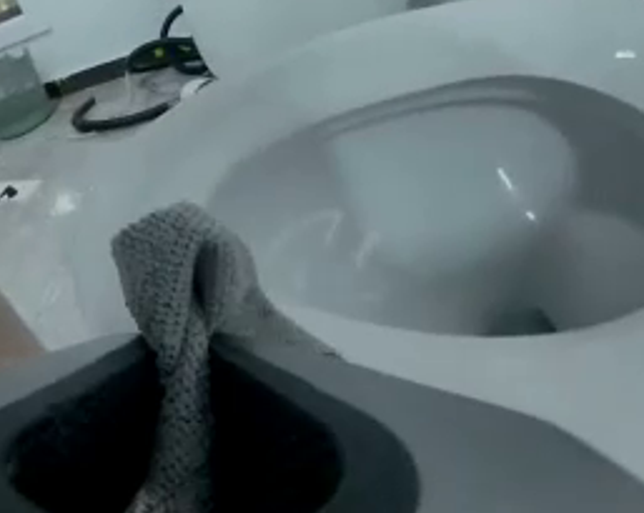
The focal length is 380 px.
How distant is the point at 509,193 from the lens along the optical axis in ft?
1.33

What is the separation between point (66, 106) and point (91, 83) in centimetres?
20.0

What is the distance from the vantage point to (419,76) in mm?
297

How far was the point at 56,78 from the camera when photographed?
1392mm

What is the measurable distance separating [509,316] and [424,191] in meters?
0.18

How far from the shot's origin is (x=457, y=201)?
1.303ft

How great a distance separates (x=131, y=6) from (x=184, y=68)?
0.43 meters

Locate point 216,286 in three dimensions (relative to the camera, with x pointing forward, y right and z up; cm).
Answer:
(10.4, -2.8, -0.9)

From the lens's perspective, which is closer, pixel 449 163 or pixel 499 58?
pixel 499 58

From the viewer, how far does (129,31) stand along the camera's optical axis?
1373 mm

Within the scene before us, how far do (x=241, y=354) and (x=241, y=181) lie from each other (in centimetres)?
18.6

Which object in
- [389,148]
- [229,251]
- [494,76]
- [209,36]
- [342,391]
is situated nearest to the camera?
[342,391]

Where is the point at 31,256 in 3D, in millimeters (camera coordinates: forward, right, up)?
(755, -687, -39)

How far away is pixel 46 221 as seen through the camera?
2.738 ft

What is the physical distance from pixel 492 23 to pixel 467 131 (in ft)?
0.33

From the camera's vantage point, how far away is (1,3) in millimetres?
1108

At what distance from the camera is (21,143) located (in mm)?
1149

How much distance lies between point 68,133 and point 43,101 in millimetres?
371

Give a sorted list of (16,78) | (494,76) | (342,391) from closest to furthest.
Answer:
(342,391) < (494,76) < (16,78)

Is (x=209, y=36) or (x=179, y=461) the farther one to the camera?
(x=209, y=36)

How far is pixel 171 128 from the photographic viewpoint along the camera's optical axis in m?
0.24

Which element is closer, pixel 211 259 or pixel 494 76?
pixel 211 259

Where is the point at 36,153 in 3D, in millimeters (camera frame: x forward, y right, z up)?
(1084, -1028, 334)
